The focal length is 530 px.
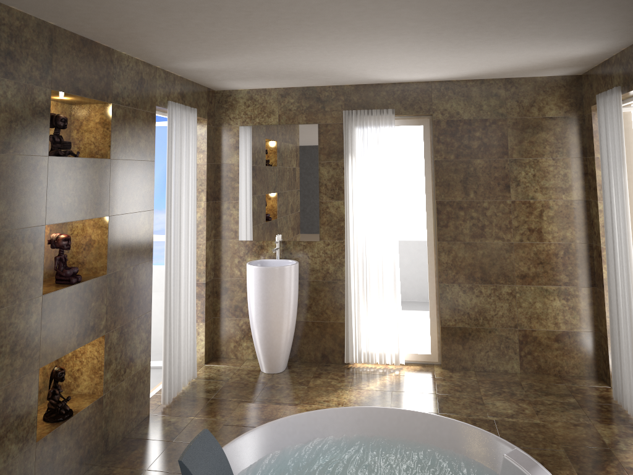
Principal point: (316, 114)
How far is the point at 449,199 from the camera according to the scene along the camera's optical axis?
4.71 metres

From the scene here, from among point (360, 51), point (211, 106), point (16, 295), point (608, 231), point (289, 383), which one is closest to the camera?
point (16, 295)

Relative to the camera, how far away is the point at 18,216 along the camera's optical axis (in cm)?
260

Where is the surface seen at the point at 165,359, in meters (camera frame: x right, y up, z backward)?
(-1.11, -1.80, -3.92)

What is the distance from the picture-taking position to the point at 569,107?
15.1ft

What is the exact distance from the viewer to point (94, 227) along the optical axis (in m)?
3.37

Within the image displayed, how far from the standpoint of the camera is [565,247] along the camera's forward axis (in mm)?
4496

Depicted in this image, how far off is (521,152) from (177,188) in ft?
9.60

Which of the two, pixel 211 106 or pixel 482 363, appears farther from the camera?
pixel 211 106

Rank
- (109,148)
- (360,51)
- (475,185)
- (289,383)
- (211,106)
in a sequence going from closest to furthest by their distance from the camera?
(109,148), (360,51), (289,383), (475,185), (211,106)

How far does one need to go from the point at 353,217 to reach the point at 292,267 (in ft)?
2.31

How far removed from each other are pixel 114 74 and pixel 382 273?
111 inches

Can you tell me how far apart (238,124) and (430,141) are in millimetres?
1824

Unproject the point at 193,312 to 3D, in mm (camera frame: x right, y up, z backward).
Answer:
(-1018, -1637, -4431)

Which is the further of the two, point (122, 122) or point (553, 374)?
point (553, 374)

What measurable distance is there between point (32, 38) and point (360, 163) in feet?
9.62

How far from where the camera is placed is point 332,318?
4.79 meters

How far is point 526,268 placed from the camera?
4.54 m

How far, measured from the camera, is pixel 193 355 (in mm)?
4386

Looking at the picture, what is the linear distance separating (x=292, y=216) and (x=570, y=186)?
2444 millimetres

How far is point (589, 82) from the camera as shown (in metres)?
4.42

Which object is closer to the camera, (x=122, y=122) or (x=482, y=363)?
(x=122, y=122)

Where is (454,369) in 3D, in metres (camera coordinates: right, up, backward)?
(1.18, -2.17, -4.56)
